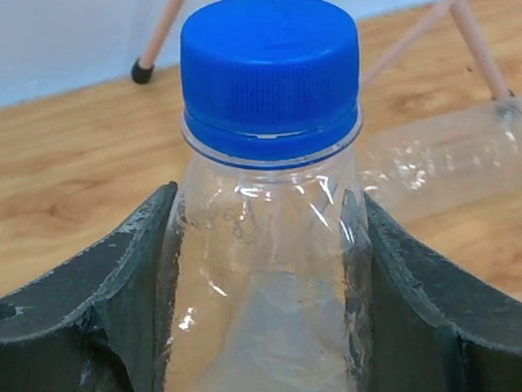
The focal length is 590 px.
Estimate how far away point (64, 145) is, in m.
0.500
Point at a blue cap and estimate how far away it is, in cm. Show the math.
Pixel: (270, 46)
Edge pixels: (182, 78), (358, 78)
Apparent span = 358 - 182 = 176 px
Actual span ~ 2.7 cm
Depth = focal length * actual span / apparent span = 590 * 2.7 / 176 = 9.1 cm
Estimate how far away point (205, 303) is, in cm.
10.3
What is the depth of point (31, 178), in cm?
47.1
